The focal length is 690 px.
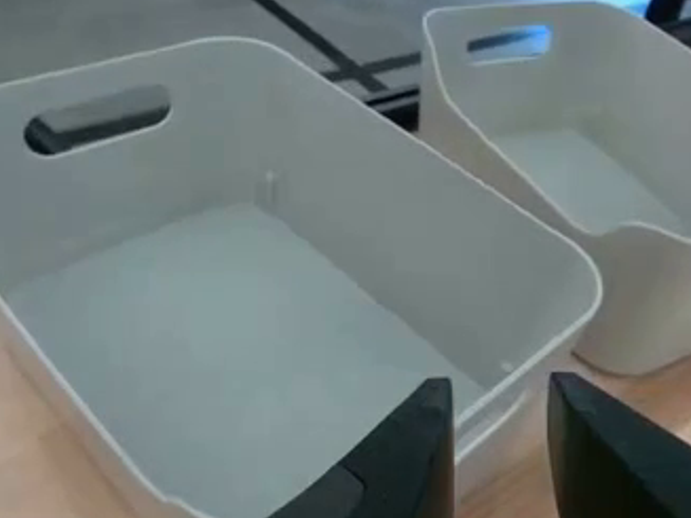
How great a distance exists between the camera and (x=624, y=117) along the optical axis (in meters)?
0.400

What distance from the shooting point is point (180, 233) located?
32.0cm

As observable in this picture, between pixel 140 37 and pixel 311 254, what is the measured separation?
7.017 ft

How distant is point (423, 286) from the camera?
0.272 m

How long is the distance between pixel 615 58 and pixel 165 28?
2147 millimetres

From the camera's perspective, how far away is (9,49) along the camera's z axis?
7.000 ft

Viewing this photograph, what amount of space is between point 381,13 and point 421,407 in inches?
104.47

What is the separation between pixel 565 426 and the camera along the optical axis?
3.50 inches

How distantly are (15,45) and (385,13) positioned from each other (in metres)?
1.221

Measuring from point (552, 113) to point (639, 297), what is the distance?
0.672 ft

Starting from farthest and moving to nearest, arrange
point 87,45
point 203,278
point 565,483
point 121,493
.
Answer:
point 87,45 > point 203,278 > point 121,493 > point 565,483

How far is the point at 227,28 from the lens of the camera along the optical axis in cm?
235.0

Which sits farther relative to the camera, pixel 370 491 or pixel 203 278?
pixel 203 278

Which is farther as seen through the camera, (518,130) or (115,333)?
(518,130)

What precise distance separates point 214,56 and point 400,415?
0.235 meters

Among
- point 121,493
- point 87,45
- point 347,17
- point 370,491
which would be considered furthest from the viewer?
point 347,17

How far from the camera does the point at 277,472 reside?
9.27 inches

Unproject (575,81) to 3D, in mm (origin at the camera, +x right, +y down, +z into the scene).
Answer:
(140, -108, 405)

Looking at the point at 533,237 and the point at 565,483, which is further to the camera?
the point at 533,237

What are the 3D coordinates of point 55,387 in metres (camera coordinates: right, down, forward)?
(-0.081, 0.037, 0.203)

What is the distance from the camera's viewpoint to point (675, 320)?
0.246m

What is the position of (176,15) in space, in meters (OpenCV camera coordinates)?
(-0.547, -0.801, 2.381)

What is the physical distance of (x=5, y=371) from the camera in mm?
261
